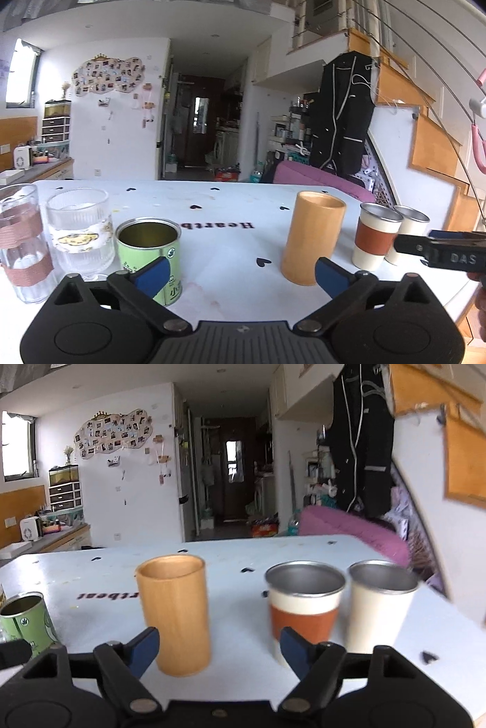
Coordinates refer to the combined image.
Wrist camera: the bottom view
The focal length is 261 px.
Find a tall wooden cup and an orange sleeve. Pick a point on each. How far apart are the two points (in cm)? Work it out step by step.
Tall wooden cup: at (176, 614), depth ~ 23.3 cm
Orange sleeve: at (309, 624), depth ~ 22.5 cm
Gap in the image plane ~ 12.2 cm
Depth gap = 23.3 - 22.5 = 0.8 cm
Straight-line distance = sqrt(gap in the image plane**2 + depth gap**2) = sqrt(12.2**2 + 0.8**2) = 12.2 cm
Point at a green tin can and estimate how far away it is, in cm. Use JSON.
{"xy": [28, 621], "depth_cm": 24.4}
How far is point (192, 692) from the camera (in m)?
0.241
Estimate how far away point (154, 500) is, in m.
2.511
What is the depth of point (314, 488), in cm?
151.5
